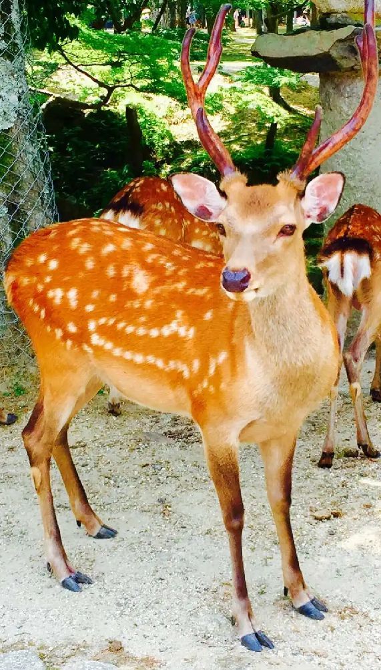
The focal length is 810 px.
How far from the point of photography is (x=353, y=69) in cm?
584

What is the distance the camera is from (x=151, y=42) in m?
6.89

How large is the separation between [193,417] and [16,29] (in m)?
3.64

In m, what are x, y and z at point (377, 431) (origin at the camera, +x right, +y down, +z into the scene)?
(1.19, 0.61, 5.14)

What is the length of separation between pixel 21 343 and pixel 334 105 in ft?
9.68

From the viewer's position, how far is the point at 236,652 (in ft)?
10.2

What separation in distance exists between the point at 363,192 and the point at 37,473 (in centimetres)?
353

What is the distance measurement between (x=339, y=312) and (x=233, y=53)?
10158mm

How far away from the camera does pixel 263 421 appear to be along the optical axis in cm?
317

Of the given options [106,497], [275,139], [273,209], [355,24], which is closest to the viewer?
[273,209]

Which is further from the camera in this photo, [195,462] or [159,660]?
[195,462]

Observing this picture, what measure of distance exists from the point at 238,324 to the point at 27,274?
112cm

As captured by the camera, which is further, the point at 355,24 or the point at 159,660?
the point at 355,24

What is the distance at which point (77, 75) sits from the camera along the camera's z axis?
9.08 m

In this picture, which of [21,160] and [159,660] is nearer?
[159,660]

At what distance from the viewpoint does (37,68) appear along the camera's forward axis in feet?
27.9

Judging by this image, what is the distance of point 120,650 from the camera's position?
3.15 metres

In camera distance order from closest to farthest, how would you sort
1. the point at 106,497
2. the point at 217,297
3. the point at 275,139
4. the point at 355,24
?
1. the point at 217,297
2. the point at 106,497
3. the point at 355,24
4. the point at 275,139

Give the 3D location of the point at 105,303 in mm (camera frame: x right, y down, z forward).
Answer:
(-378, -139, 3582)

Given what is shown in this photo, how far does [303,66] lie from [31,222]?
2307 mm

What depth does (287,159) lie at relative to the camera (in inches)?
373

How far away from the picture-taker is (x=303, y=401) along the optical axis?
315 cm

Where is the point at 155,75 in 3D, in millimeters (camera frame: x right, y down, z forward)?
(-299, -2235, 6969)
